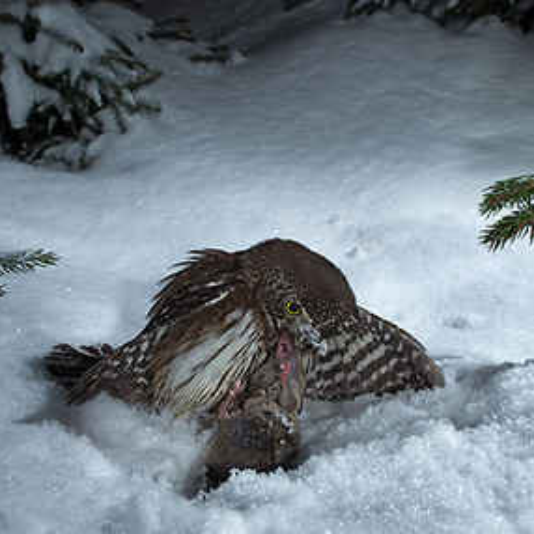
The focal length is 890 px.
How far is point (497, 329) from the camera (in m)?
0.69
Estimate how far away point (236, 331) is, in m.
0.51
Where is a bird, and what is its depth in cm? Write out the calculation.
Pixel: (251, 351)
Edges: (45, 366), (415, 340)
Size in the image = sqrt((415 - 45)^2 + (366 - 340)^2) = 371 px
Actual size ≈ 21.7 cm
Distance = focal length * actual size / size in the image = 890 * 21.7 / 371 = 52.1 cm
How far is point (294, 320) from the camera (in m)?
0.52
